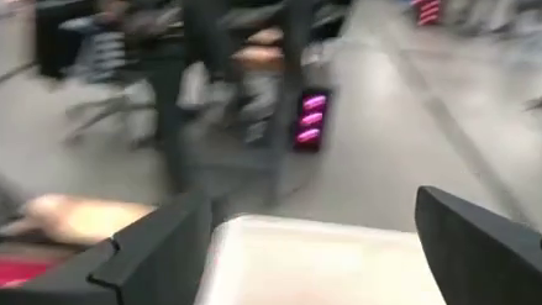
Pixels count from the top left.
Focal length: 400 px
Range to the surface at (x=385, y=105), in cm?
343.5 cm.
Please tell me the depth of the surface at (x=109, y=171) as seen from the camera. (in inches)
88.2 in.
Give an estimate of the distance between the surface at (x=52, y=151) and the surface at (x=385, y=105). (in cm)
254.0 cm.
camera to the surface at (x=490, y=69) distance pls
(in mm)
4501 mm.
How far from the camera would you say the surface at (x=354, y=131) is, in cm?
300.0 cm.
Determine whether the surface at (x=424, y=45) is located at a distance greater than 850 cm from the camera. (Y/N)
N.
